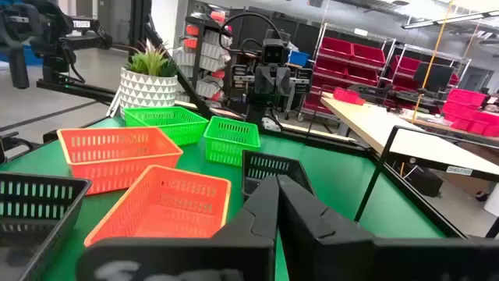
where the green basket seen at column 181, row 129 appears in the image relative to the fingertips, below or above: above
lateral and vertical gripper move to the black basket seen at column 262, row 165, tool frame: 9 millimeters to the right, then 148 millimeters down
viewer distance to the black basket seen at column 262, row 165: 470 millimeters
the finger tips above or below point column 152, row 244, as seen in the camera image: above
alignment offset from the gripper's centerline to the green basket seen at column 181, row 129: 156 millimeters to the left, then 102 millimeters down
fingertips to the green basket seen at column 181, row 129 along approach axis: 402 millimeters
